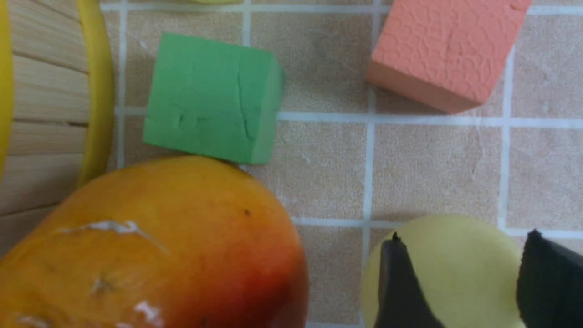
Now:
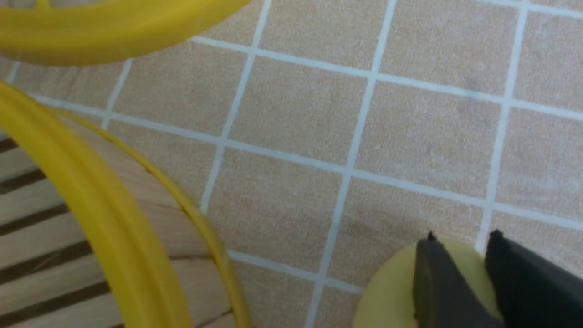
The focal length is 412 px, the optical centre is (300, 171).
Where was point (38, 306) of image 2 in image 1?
out of view
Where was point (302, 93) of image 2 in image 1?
out of view
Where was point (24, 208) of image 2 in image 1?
out of view
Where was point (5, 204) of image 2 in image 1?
out of view
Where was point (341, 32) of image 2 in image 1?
out of view
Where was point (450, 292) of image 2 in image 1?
on the gripper
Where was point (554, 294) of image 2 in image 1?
on the gripper
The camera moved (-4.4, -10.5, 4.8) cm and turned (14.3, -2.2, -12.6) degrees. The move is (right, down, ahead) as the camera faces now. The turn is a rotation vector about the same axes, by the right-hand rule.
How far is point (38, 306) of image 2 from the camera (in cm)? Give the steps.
In image 1: out of view, so can't triangulate
Estimated depth ~ 12.3 cm
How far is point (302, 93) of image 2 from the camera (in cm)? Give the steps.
In image 1: out of view, so can't triangulate
Estimated depth ~ 15.2 cm
